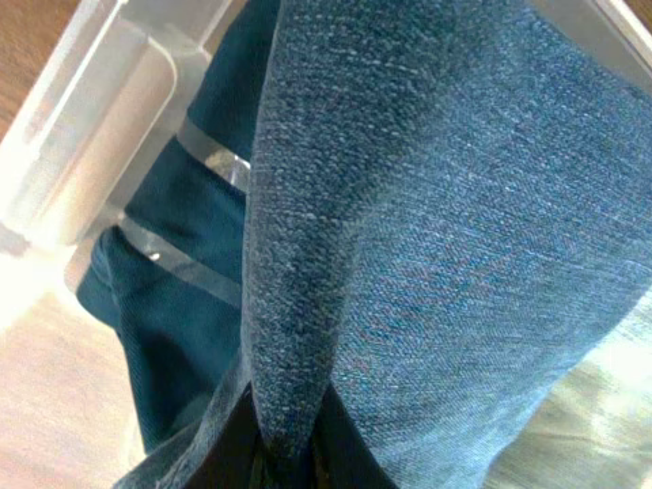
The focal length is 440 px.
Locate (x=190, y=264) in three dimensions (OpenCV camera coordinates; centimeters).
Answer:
(-6.9, 1.0, 22.0)

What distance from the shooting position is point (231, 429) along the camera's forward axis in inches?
2.71

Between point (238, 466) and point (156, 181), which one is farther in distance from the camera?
point (156, 181)

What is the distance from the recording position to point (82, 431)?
0.997ft

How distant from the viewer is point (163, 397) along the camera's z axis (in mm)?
227

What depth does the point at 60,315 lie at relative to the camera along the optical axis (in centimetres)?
27.3

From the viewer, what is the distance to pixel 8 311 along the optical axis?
26.6cm

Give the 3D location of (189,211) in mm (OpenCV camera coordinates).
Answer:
(-67, -16, 212)

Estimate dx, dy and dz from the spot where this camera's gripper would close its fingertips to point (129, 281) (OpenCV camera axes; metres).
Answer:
(-0.094, -0.015, 0.127)

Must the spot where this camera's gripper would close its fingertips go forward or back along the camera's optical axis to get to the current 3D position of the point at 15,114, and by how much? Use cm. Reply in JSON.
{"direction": "forward", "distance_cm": 13.5}

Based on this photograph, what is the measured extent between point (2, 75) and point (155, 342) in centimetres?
16.6

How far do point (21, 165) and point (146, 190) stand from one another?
8.9cm

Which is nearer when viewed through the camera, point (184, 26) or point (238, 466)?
point (238, 466)

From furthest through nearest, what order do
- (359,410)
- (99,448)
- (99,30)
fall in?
(99,448)
(359,410)
(99,30)

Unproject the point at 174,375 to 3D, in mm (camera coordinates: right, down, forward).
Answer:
(-81, 70, 229)

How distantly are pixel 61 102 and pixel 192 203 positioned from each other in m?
0.09

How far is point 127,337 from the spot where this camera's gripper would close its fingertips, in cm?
16.3

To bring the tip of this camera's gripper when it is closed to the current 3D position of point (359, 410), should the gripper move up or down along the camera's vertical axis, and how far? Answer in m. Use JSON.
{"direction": "down", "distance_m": 0.018}

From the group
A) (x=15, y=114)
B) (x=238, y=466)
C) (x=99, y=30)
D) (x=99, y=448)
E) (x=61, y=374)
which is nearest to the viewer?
(x=238, y=466)

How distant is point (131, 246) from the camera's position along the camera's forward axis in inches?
8.72

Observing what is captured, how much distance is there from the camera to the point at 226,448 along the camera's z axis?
63 mm

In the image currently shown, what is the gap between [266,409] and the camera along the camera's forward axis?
0.08 m

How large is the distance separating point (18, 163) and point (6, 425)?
0.860ft

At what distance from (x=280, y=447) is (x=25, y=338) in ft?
0.91

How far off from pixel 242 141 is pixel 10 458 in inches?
11.59

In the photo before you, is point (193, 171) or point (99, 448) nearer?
point (193, 171)

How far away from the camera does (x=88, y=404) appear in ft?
0.98
